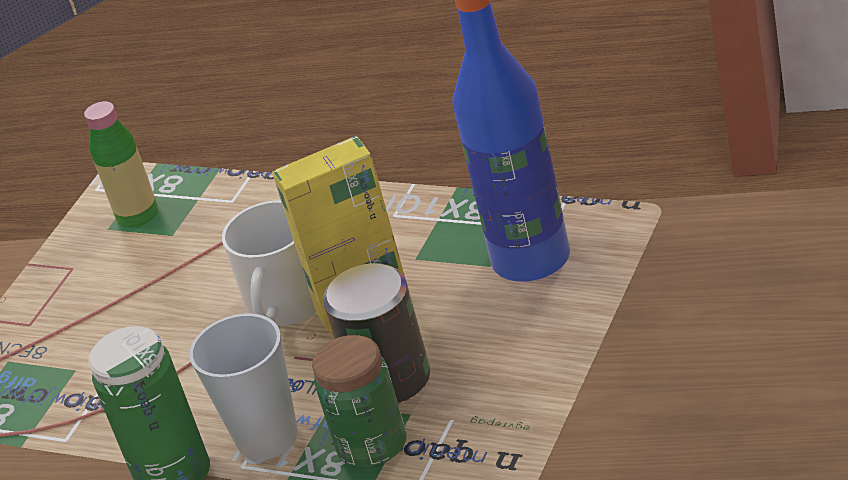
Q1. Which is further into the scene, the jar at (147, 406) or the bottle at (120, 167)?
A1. the bottle

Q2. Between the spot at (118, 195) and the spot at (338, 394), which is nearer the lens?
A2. the spot at (338, 394)

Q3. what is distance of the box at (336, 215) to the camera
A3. 1.82 metres

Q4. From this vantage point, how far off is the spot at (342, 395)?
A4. 1.69 metres

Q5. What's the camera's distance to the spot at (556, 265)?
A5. 1.89 metres

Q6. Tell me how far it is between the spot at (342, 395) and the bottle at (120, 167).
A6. 0.47 metres

